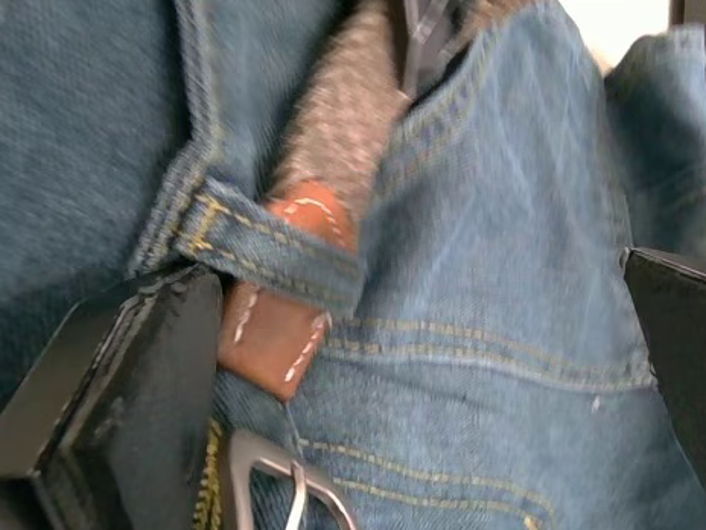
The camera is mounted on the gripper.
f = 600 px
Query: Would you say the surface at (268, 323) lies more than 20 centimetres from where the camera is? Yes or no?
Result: No.
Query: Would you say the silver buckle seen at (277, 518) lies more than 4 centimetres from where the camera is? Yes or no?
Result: Yes.
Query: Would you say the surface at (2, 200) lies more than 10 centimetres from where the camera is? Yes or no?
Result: No.
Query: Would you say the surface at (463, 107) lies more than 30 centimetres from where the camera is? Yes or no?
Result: No.
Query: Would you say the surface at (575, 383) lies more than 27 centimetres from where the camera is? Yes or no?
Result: No.
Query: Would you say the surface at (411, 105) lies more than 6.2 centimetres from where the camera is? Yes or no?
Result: Yes.
